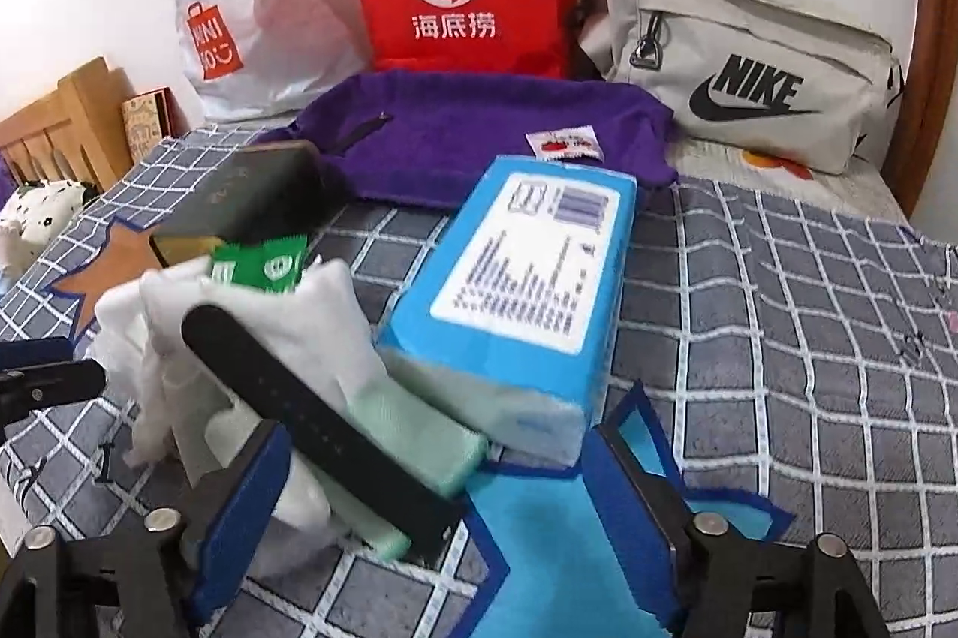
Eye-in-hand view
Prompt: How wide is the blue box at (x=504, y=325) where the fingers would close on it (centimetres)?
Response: 9

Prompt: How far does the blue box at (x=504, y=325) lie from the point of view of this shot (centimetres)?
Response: 18

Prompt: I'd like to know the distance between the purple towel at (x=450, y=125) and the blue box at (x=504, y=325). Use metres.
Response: 0.32

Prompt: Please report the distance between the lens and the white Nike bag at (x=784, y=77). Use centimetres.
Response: 31

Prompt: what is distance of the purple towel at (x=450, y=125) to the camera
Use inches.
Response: 17

